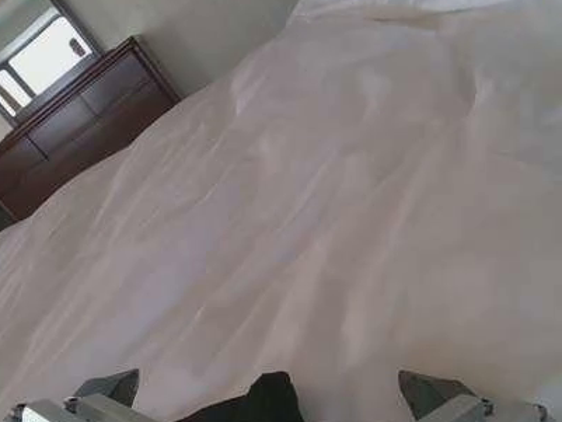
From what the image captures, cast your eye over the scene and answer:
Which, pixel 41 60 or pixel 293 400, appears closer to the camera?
pixel 293 400

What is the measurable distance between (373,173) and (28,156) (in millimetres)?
2841

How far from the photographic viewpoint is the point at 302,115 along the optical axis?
581 mm

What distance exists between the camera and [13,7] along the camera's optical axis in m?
3.029

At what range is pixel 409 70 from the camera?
0.516m

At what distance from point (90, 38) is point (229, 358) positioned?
3.211m

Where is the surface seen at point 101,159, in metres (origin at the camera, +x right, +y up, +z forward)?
(-0.952, 0.274, 2.887)

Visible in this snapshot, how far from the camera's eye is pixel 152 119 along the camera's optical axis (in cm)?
287.5

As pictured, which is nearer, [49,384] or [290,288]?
[290,288]

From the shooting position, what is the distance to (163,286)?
43.8cm

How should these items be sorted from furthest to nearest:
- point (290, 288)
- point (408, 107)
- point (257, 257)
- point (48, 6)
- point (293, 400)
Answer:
point (48, 6)
point (408, 107)
point (257, 257)
point (290, 288)
point (293, 400)

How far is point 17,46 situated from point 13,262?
2.611 m

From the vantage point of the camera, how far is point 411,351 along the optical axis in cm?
21.9

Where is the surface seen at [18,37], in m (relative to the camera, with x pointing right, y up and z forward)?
(-1.480, 0.982, 3.081)

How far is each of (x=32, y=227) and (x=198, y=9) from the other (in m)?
2.402

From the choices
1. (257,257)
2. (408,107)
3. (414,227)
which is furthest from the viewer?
(408,107)

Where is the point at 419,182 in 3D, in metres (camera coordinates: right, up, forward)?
(0.076, 0.015, 0.311)

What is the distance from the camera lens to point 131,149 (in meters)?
1.313

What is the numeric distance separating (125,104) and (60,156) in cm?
44.4

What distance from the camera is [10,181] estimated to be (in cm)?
286.4

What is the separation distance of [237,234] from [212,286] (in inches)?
2.39

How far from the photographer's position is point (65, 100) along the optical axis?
109.30 inches

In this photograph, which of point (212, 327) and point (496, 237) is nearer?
point (496, 237)
